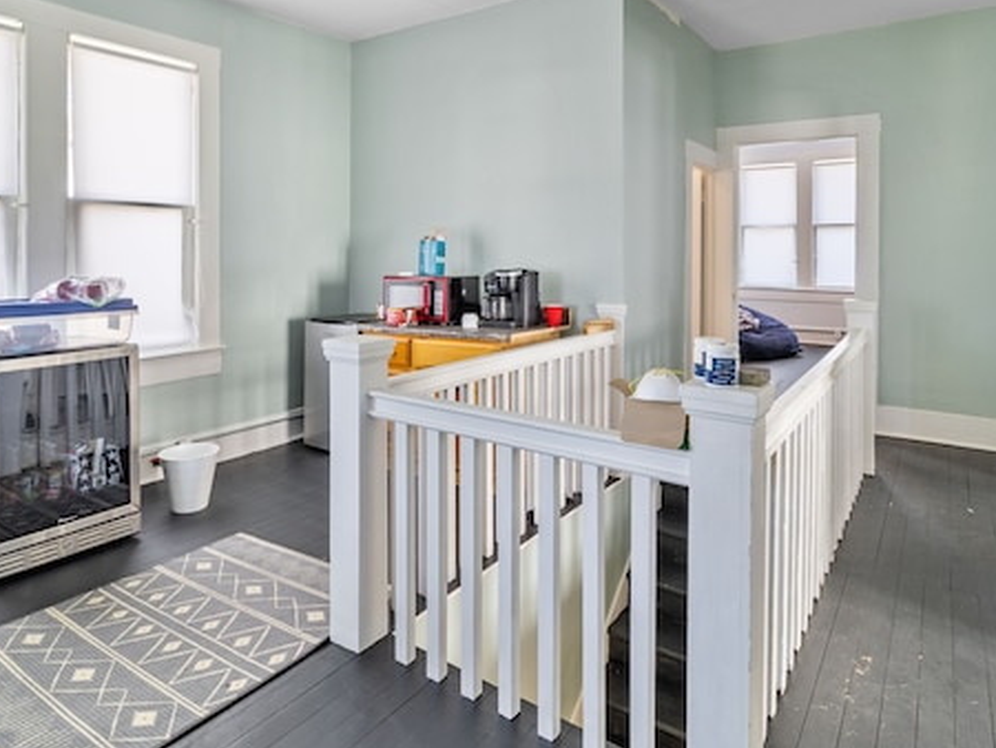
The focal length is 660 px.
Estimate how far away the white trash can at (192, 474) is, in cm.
311.7
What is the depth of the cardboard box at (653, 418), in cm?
152.7
